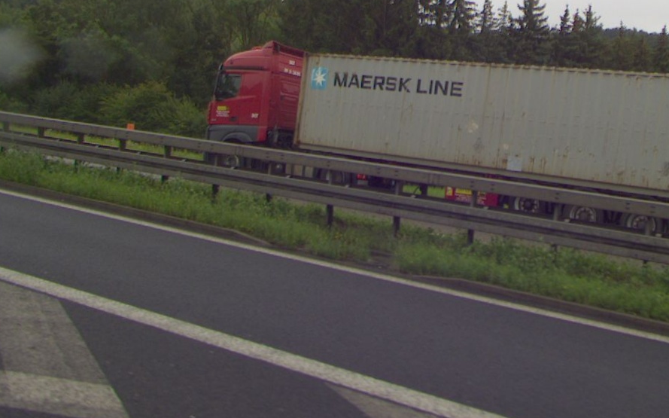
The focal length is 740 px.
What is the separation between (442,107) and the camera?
59.7ft

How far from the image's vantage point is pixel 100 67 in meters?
73.8

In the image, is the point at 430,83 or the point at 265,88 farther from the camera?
the point at 265,88

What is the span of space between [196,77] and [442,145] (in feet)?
201

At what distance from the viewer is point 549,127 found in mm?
16492

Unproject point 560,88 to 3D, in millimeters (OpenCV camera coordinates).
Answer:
(5174, -2652, 16364)

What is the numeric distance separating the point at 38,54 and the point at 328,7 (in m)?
30.2

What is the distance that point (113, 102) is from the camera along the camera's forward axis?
61.6m

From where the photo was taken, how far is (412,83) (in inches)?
734

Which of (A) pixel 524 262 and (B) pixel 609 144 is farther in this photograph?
(B) pixel 609 144

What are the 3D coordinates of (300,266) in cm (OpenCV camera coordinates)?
(-39, 69, 951)

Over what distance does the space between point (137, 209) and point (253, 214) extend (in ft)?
7.21

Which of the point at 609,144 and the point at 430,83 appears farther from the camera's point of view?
the point at 430,83

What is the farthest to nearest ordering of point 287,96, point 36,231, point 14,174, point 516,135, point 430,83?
1. point 287,96
2. point 430,83
3. point 516,135
4. point 14,174
5. point 36,231

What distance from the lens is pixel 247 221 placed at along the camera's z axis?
12.1 metres

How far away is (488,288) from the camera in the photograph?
9320mm

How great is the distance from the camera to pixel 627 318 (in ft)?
27.1

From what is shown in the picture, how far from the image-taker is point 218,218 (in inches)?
485

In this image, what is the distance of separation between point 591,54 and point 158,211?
5414 centimetres

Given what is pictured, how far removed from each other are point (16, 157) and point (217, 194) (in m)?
4.26

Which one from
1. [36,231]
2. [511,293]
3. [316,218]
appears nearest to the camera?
[511,293]

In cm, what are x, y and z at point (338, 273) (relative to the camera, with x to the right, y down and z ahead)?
(7, 75, 929)

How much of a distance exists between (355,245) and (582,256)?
346 centimetres
